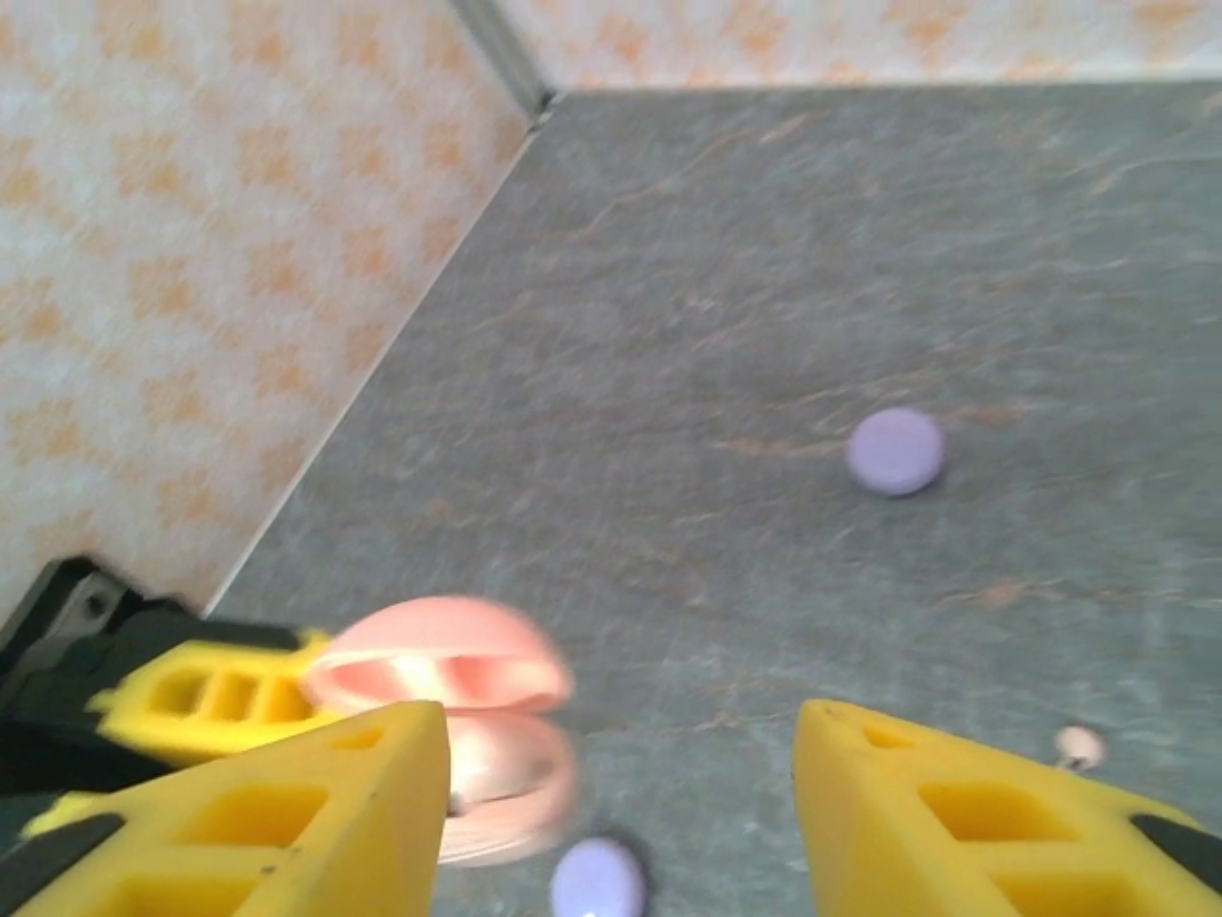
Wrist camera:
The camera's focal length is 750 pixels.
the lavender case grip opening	2.0 inches.
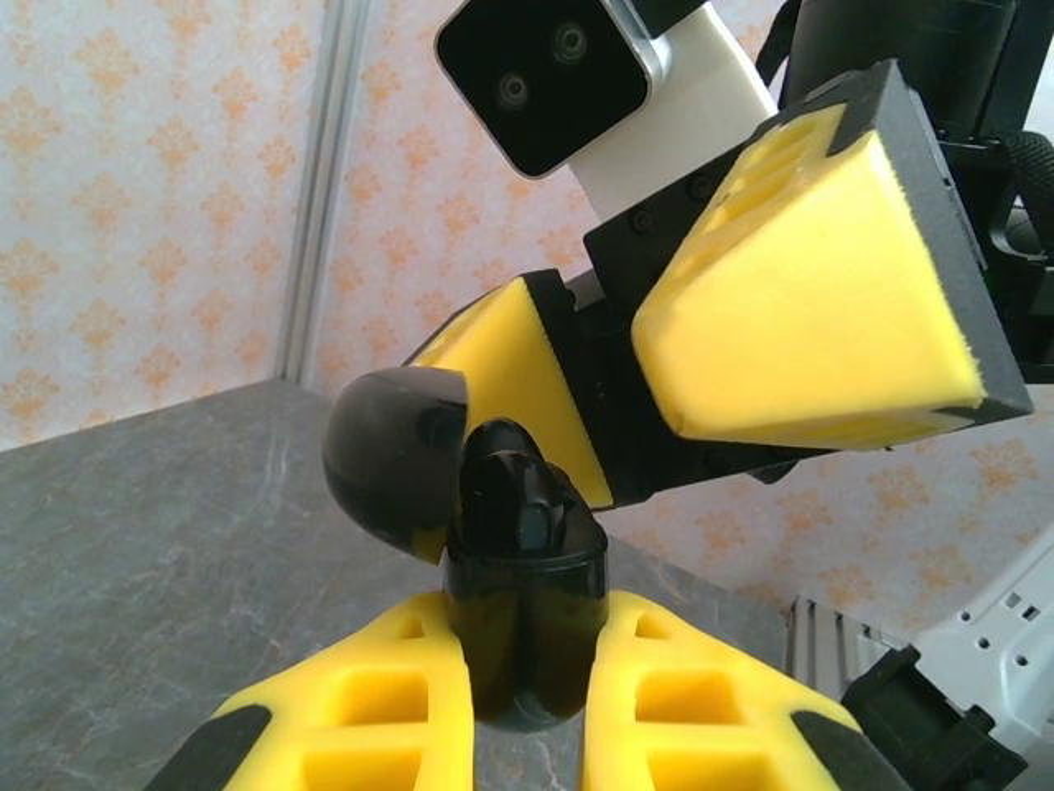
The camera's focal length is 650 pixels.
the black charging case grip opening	0.7 inches.
